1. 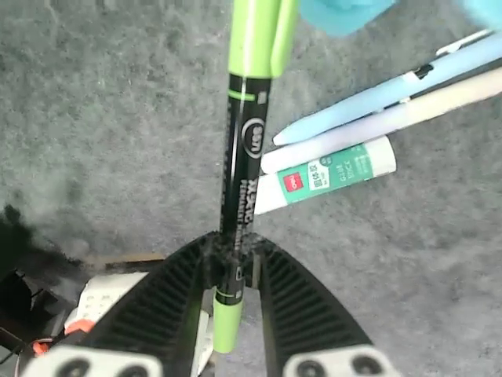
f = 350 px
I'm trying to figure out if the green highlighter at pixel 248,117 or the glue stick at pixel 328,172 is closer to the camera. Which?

The green highlighter.

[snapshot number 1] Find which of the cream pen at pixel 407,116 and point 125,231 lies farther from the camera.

Point 125,231.

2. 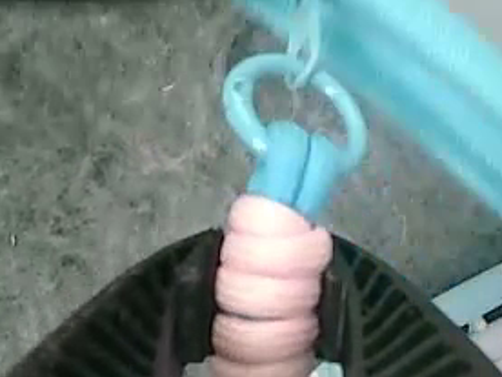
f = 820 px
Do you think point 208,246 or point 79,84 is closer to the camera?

Point 208,246.

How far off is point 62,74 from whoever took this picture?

~9.2 inches.

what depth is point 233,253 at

~5.1 inches.

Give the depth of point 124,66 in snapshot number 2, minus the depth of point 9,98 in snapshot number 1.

1.9 inches.

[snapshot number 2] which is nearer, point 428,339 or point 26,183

Point 428,339.

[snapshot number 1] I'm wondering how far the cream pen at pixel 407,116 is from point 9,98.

~8.1 inches.

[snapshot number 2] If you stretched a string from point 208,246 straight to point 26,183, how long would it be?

~4.7 inches.

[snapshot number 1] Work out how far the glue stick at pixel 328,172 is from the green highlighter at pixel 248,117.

~3.8 inches.

